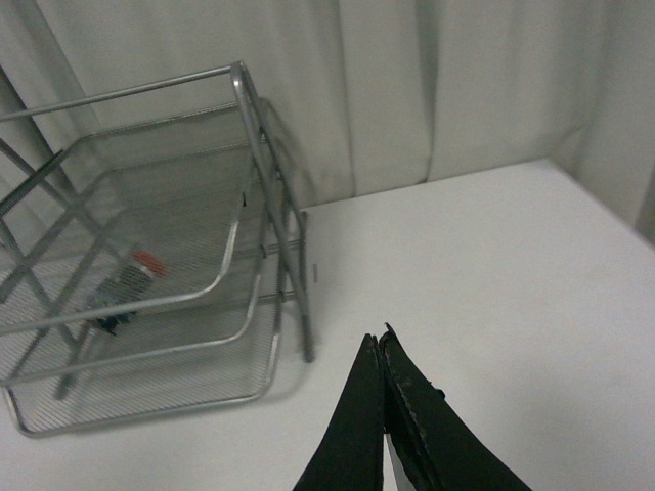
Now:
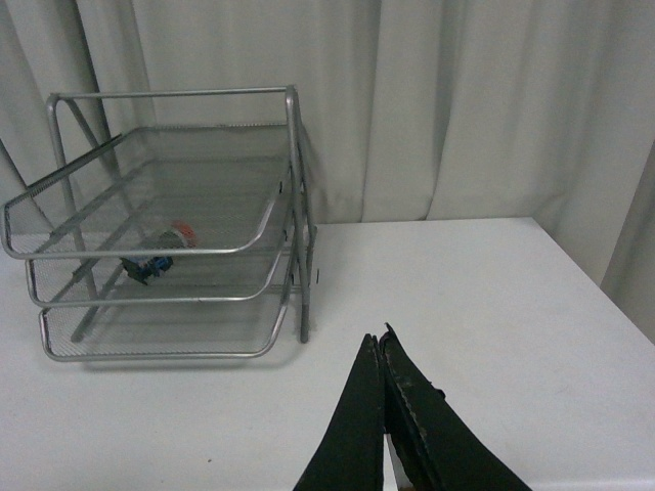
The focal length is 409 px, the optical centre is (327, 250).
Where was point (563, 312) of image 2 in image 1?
[601, 275]
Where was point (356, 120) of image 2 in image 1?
[329, 84]
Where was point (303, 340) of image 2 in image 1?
[308, 358]
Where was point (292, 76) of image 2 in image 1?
[243, 45]
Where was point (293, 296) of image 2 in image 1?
[290, 303]
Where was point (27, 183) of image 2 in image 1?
out of view
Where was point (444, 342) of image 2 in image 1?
[469, 335]
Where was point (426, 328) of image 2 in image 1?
[445, 321]
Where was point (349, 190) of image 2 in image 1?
[336, 165]
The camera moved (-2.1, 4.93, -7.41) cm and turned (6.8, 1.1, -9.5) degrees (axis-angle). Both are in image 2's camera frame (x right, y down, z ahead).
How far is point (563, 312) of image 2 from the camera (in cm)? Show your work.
Same point in image 1: (601, 275)
Lens distortion: small
Without the rotation = (601, 275) rotated by (-6.8, -1.1, 9.5) degrees = (583, 368)
Shift in y = 368 - 312 = 56 px
Pixels from centre = 368 - 250 = 118 px
Depth = (focal length · move down - pixels from centre · move ahead) / shift = (409 · 4.93 - 118 · (-7.41)) / 56 = (2016.37 - (-874.38)) / 56 = 2890.75 / 56 = 51.6 cm
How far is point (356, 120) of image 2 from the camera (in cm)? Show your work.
Same point in image 1: (329, 84)
Lens distortion: small
Without the rotation = (329, 84) rotated by (-6.8, -1.1, 9.5) degrees = (344, 140)
Shift in y = 140 - 120 = 20 px
Pixels from centre = 140 - 250 = -110 px
Depth = (focal length · move down - pixels from centre · move ahead) / shift = (409 · 4.93 - (-110) · (-7.41)) / 20 = (2016.37 - 815.1) / 20 = 1201.27 / 20 = 60.1 cm
